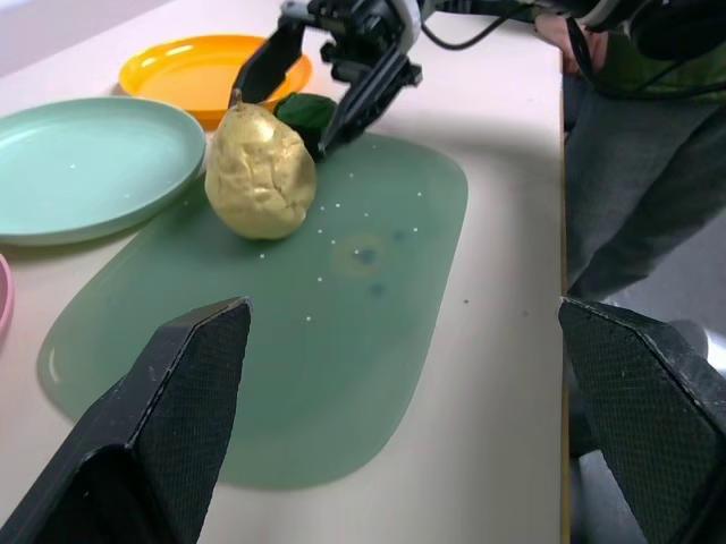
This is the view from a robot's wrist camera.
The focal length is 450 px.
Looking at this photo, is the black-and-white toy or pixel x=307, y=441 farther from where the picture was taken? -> I can't see the black-and-white toy here.
Find the dark green bumpy toy. Give the pixel, then the depth in inches. -> x=307, y=111, 13.3 inches
